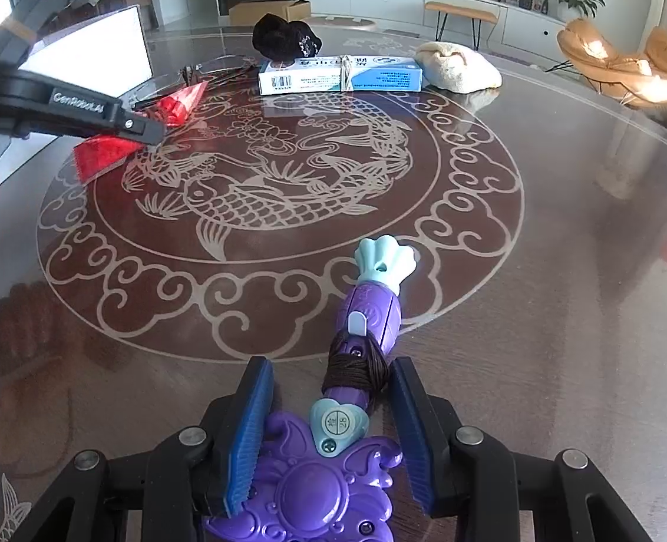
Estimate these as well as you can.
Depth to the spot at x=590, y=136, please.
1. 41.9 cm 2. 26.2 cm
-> 2
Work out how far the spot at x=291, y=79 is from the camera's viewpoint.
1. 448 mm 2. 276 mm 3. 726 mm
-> 2
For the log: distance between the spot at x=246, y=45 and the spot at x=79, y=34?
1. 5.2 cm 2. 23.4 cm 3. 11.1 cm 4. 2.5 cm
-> 2
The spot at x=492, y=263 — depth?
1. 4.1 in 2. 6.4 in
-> 2
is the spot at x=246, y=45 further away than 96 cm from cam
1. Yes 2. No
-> 2
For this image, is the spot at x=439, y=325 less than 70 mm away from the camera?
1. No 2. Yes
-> 1
